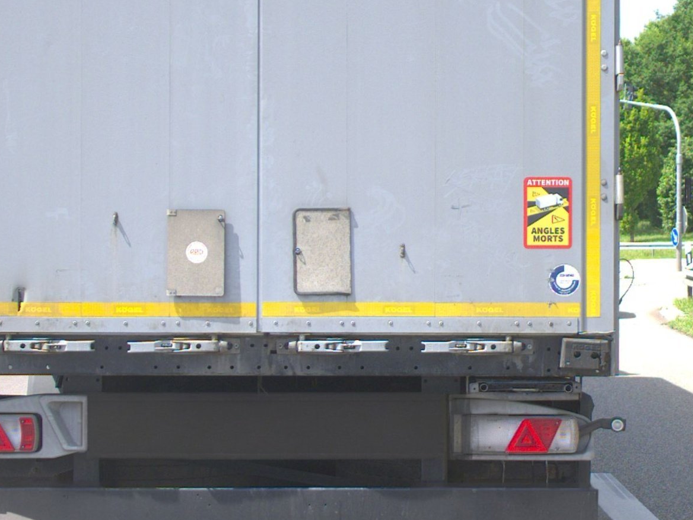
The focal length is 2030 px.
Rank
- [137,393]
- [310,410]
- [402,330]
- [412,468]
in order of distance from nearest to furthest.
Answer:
1. [402,330]
2. [412,468]
3. [137,393]
4. [310,410]

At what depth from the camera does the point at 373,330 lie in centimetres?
706

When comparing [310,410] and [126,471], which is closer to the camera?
[126,471]

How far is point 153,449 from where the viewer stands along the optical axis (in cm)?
735

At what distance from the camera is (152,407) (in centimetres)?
865

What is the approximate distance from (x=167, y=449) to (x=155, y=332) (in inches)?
16.7

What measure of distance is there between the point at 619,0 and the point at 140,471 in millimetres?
2675

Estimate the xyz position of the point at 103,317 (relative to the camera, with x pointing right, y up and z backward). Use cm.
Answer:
(-85, -20, -708)

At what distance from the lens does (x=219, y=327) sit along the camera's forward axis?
23.2ft

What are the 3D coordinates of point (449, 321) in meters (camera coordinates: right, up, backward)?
(0.36, -0.21, -7.08)

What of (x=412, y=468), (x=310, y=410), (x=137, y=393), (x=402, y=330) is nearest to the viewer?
(x=402, y=330)

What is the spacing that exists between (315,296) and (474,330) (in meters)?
0.63

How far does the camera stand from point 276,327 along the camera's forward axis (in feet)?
23.2

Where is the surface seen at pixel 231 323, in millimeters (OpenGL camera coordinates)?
(-398, -220, -7050)

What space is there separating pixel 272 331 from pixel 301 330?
0.11 m

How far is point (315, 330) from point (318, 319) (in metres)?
0.05

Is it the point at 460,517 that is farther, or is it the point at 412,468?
the point at 412,468

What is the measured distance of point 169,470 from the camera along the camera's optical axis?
26.1 feet

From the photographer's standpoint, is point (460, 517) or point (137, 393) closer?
point (460, 517)

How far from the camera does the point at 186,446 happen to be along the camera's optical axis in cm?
725

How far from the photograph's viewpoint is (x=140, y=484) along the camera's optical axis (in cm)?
792

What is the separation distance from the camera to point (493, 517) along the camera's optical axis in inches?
284

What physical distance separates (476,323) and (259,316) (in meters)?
0.75
